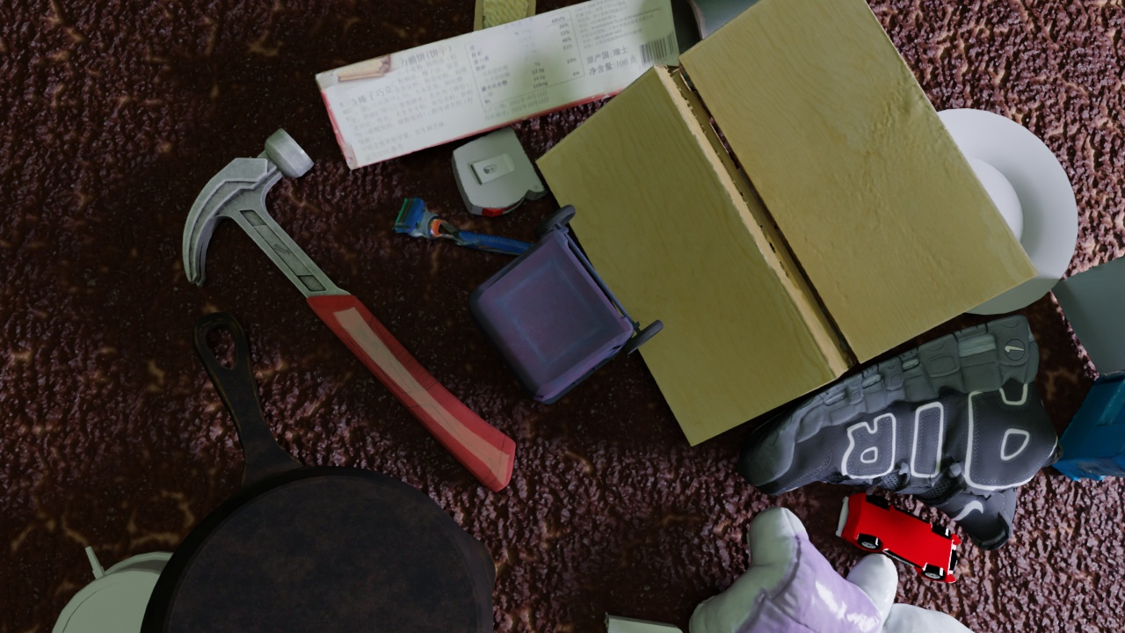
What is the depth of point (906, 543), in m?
0.60
